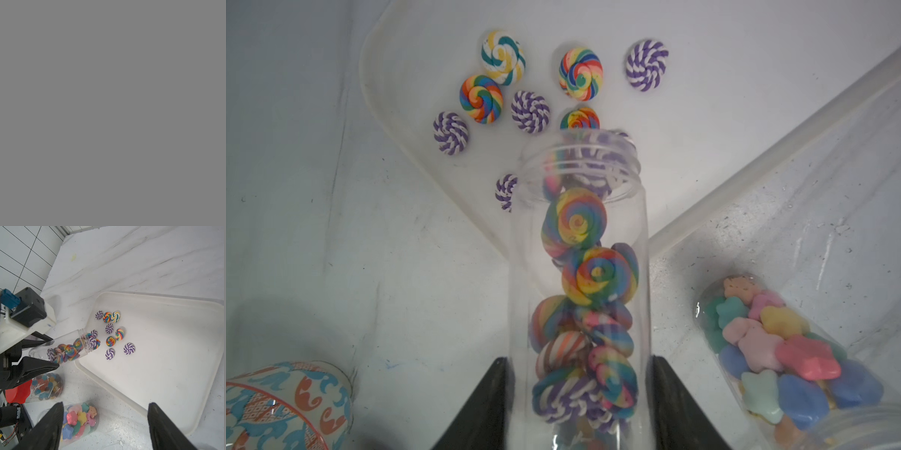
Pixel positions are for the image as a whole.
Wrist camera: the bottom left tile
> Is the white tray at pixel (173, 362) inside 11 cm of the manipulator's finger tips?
no
